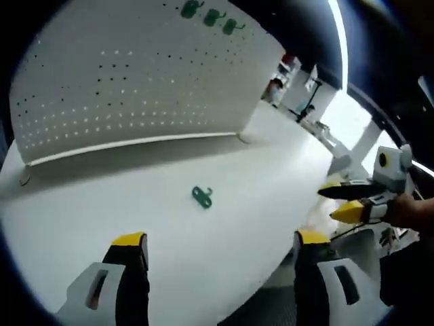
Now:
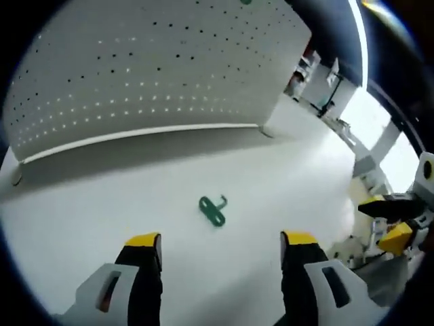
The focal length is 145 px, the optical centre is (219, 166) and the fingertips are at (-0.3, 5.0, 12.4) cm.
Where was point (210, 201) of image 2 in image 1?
[201, 190]
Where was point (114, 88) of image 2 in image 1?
[110, 105]
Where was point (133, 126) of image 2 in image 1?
[127, 137]
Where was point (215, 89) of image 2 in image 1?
[198, 100]
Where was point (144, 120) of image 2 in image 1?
[135, 132]
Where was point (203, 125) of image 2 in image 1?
[188, 133]
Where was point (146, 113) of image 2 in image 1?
[136, 126]
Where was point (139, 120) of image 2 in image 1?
[131, 132]
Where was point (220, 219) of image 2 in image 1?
[208, 203]
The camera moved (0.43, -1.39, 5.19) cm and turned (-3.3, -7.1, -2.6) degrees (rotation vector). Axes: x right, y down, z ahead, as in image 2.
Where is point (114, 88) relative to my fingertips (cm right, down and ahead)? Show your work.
Same point in image 1: (110, 105)
Lens distortion: too large to triangulate
Estimated depth ≈ 15.4 cm
Right of the camera ≈ -16.2 cm
Down from the camera ≈ -11.9 cm
From the fingertips = (right, down, depth) − fingertips = (-16.2, -11.9, 15.4) − (-0.3, 5.0, 12.4) = (-15.9, -16.9, 3.0) cm
Between the fingers? no
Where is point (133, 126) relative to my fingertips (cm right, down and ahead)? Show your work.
Same point in image 1: (127, 137)
Lens distortion: too large to triangulate
Estimated depth ≈ 22.7 cm
Right of the camera ≈ -15.8 cm
Down from the camera ≈ -7.3 cm
From the fingertips = (right, down, depth) − fingertips = (-15.8, -7.3, 22.7) − (-0.3, 5.0, 12.4) = (-15.5, -12.3, 10.3) cm
Between the fingers? no
